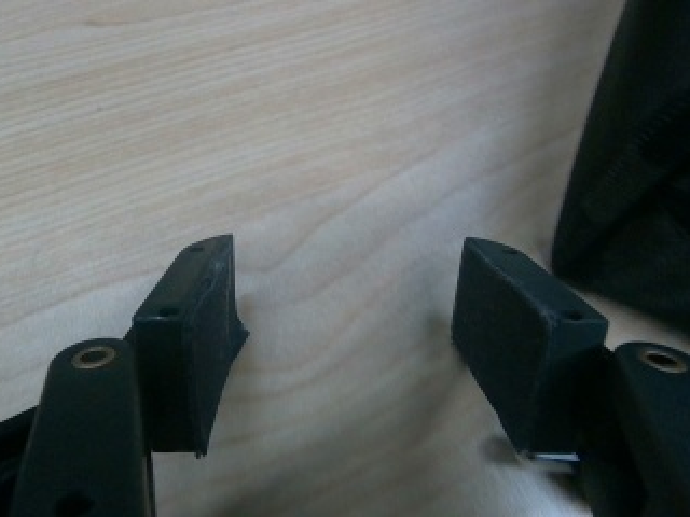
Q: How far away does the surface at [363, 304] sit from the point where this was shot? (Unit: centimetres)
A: I'd say 11.2 cm.
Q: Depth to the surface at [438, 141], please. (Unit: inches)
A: The depth is 5.4 in.
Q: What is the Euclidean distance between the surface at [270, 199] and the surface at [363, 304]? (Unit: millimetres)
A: About 38 mm, straight-line.
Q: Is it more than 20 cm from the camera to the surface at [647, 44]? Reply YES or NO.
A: NO
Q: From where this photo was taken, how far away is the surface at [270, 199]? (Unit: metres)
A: It's 0.124 m away.
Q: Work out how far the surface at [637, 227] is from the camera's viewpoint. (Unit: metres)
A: That's 0.095 m.
